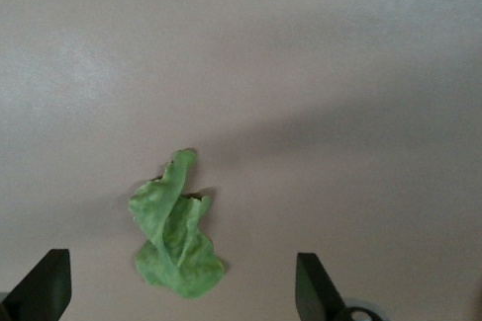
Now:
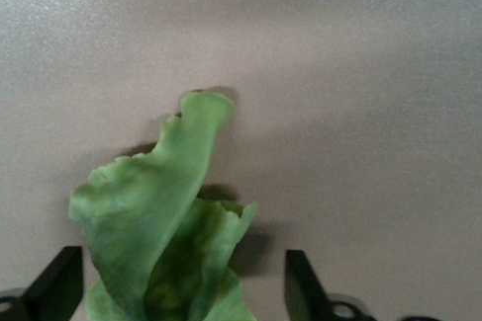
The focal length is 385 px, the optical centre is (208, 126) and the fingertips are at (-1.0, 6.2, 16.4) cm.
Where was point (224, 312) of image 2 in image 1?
[203, 257]
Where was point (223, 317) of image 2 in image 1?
[202, 259]
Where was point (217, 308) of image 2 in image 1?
[198, 253]
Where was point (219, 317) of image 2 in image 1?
[200, 258]
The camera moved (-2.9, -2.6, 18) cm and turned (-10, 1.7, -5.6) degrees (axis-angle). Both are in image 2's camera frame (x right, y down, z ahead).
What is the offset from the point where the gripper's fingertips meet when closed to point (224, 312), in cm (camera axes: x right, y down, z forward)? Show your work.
Same point in image 1: (203, 257)
Lens distortion: small
Corrected for the turn = (203, 257) rotated by (10, -1.7, 5.6) degrees = (183, 184)
Shift in y = 184 - 312 = -128 px
Pixels from centre = 184 - 126 = 58 px
Depth = (focal length * move down - pixels from centre * move ahead) / shift = (385 * (-2.6) - 58 * 18) / (-128) = (-1001 - 1044) / (-128) = -2045 / (-128) = 16.0 cm
Right of the camera = (x - centre x) * depth / focal length = (224 - 208) * 16.0 / 385 = 0.7 cm
Down from the camera = (y - centre y) * depth / focal length = (312 - 126) * 16.0 / 385 = 7.7 cm
Offset = (right, down, depth) - fingertips = (0.7, 7.7, 16.0) - (-1.0, 6.2, 16.4) = (1.7, 1.5, -0.4) cm
Would the fingertips close on that exact spot? maybe
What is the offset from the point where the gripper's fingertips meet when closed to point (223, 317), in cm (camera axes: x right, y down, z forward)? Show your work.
Same point in image 1: (202, 259)
Lens distortion: small
Corrected for the turn = (202, 259) rotated by (10, -1.7, 5.6) degrees = (182, 186)
Shift in y = 186 - 317 = -131 px
Pixels from centre = 186 - 126 = 60 px
Depth = (focal length * move down - pixels from centre * move ahead) / shift = (385 * (-2.6) - 60 * 18) / (-131) = (-1001 - 1080) / (-131) = -2081 / (-131) = 15.9 cm
Right of the camera = (x - centre x) * depth / focal length = (223 - 208) * 15.9 / 385 = 0.6 cm
Down from the camera = (y - centre y) * depth / focal length = (317 - 126) * 15.9 / 385 = 7.9 cm
Offset = (right, down, depth) - fingertips = (0.6, 7.9, 15.9) - (-1.0, 6.2, 16.4) = (1.6, 1.7, -0.5) cm
Would the fingertips close on that exact spot? maybe
